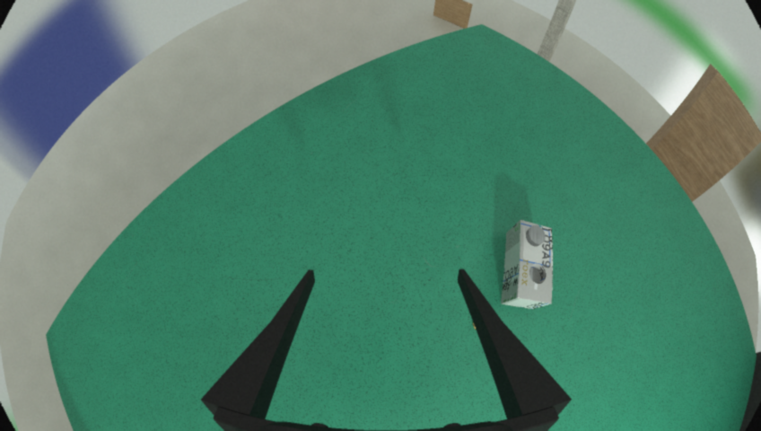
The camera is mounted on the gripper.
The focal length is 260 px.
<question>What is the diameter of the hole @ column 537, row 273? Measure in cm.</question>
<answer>1.9 cm</answer>
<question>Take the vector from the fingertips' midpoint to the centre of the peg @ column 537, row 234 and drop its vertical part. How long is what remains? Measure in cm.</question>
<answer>14.7 cm</answer>
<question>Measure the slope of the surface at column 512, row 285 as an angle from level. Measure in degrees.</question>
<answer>90°</answer>
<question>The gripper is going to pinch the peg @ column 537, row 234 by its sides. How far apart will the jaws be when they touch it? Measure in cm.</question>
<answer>1.9 cm</answer>
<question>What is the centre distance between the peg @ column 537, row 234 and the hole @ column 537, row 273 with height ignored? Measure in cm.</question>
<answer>3.5 cm</answer>
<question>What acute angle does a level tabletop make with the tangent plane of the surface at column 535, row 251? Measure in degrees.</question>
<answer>0°</answer>
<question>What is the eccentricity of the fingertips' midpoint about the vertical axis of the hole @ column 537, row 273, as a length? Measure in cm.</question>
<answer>13.7 cm</answer>
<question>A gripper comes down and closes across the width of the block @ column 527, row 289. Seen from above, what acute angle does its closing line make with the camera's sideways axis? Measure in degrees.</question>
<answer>12°</answer>
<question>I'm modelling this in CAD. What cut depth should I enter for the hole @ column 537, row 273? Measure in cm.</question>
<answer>0.9 cm</answer>
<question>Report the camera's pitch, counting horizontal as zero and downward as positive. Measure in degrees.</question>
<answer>63°</answer>
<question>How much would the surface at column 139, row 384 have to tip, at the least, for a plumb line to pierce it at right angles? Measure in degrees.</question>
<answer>0°</answer>
